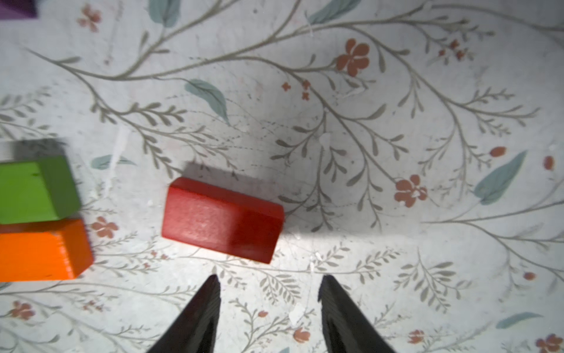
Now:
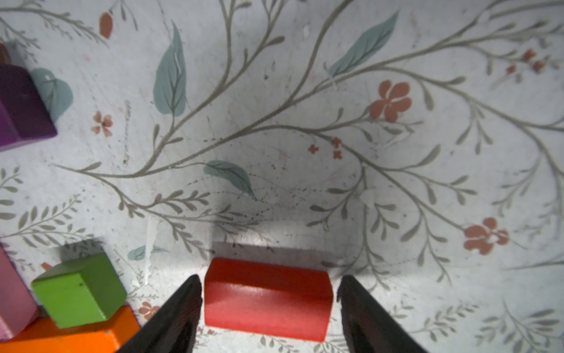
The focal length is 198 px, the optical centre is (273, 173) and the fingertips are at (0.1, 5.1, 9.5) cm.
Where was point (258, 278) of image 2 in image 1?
[219, 196]
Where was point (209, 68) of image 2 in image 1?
out of view
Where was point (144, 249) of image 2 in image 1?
[110, 158]
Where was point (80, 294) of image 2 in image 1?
[33, 185]
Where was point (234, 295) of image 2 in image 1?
[193, 208]
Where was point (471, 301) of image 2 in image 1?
[394, 248]
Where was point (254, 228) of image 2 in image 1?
[223, 153]
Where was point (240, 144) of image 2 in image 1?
[223, 68]
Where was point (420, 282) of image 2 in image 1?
[357, 226]
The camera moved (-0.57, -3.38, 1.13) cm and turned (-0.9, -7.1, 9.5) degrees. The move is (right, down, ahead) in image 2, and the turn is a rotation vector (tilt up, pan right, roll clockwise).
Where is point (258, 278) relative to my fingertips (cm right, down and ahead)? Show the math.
In image 1: (219, 196)
Lens distortion: small
Corrected for the turn = (219, 196) rotated by (0.9, 7.1, -9.5) degrees = (249, 199)
Disparity in y = 199 - 278 = -79 px
Pixels from centre = 199 - 173 = 26 px
Depth = (focal length · move down - pixels from centre · move ahead) / disparity = (198 · (-3.38) - 26 · 1.13) / (-79) = (-669.24 - 29.38) / (-79) = -698.62 / (-79) = 8.8 cm
Right of the camera ≈ -0.7 cm
Down from the camera ≈ 4.4 cm
From the fingertips = (right, down, depth) - fingertips = (-0.7, 4.4, 8.8) - (0.1, 5.1, 9.5) = (-0.8, -0.7, -0.7) cm
Between the fingers? yes
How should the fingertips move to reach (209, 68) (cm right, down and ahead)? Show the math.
In image 1: out of view, so can't triangulate
Depth by eye ≈ 8.1 cm
Right of the camera ≈ -2.6 cm
Down from the camera ≈ -4.0 cm
From the fingertips = (right, down, depth) - fingertips = (-2.6, -4.0, 8.1) - (0.1, 5.1, 9.5) = (-2.7, -9.1, -1.4) cm
Between the fingers? no
